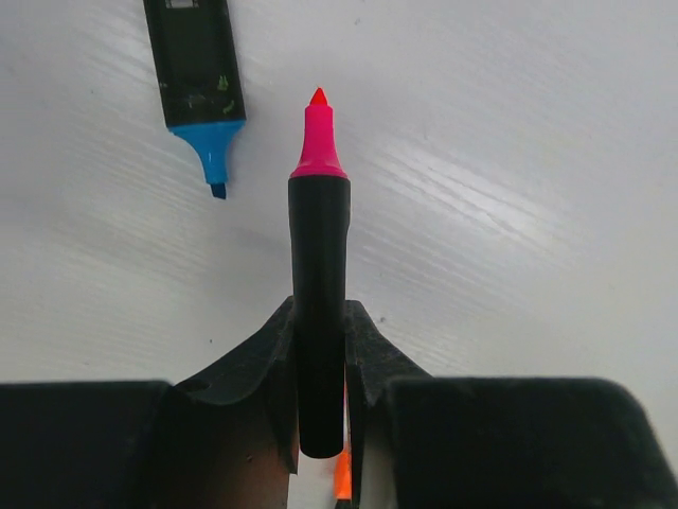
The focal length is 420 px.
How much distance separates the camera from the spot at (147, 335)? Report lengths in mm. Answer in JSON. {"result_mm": 176}
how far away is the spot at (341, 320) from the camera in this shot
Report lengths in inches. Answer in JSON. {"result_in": 4.4}
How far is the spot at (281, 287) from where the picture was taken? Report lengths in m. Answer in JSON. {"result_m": 0.179}
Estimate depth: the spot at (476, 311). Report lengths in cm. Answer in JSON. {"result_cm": 19.8}
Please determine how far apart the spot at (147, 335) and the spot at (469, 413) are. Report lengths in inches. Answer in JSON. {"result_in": 6.8}
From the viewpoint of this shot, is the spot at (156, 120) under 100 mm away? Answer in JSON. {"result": false}
